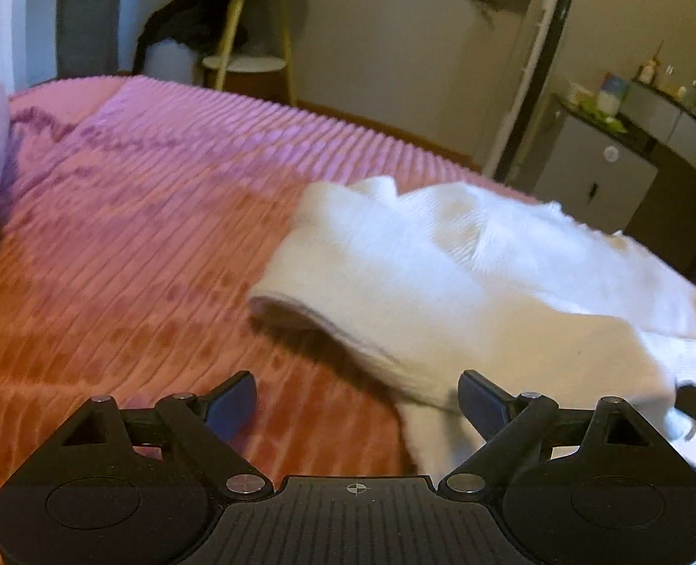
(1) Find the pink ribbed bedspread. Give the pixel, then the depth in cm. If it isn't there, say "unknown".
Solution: (129,235), 22.0 centimeters
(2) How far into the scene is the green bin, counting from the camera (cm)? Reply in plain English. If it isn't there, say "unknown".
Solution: unknown
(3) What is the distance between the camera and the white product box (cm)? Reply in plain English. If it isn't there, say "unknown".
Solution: unknown
